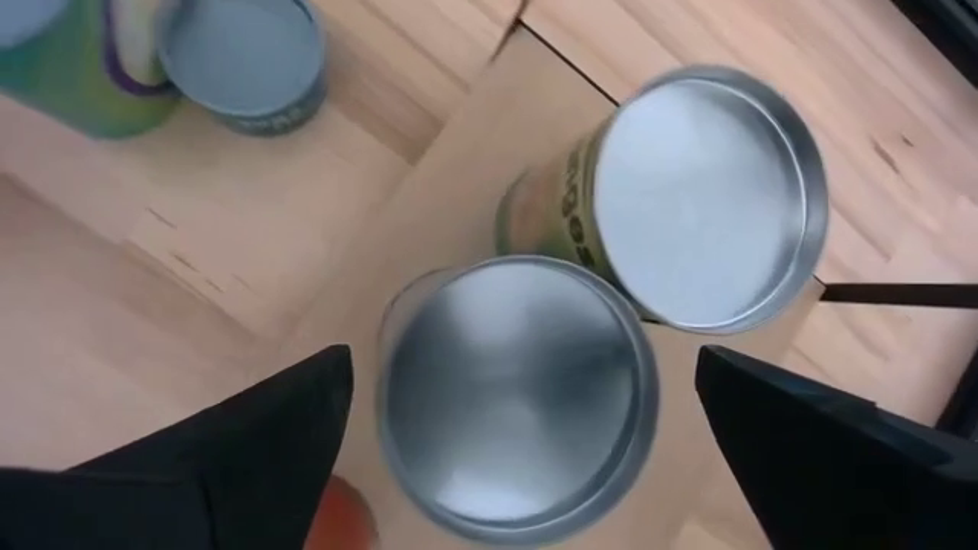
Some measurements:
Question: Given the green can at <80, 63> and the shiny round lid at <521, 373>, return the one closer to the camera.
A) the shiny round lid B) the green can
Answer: A

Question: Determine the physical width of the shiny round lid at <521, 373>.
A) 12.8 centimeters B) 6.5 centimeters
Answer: B

